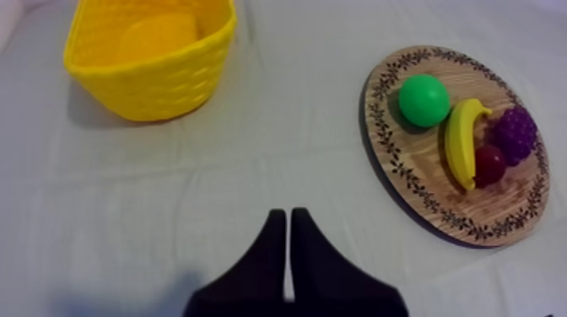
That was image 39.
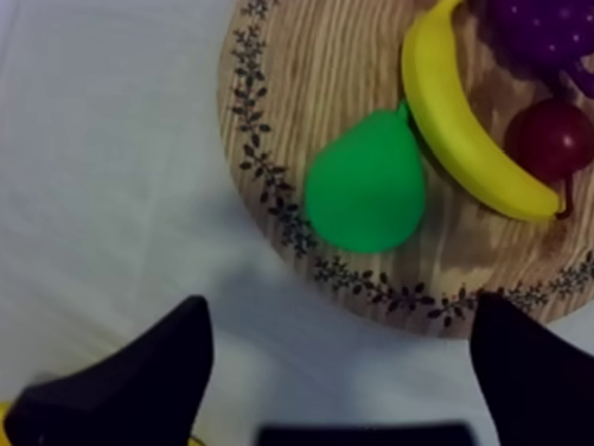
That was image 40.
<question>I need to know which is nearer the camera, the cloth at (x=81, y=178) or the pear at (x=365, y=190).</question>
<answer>the pear</answer>
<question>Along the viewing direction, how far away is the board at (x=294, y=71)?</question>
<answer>289 mm</answer>
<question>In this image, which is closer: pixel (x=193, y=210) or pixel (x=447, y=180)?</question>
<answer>pixel (x=447, y=180)</answer>
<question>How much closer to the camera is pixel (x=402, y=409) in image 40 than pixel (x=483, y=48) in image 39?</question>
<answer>197 mm</answer>
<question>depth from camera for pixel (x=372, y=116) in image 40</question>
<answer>266 mm</answer>
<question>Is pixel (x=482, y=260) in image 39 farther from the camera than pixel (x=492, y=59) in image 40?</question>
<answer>yes</answer>
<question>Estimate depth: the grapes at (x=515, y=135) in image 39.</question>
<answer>362 mm</answer>
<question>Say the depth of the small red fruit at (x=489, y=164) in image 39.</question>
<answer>345 mm</answer>
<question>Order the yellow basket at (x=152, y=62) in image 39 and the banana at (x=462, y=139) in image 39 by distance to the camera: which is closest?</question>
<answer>the yellow basket</answer>
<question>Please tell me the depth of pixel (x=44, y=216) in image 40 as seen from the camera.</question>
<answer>369 mm</answer>
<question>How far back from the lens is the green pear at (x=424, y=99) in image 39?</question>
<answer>366 mm</answer>
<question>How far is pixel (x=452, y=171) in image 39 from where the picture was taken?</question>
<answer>376 mm</answer>
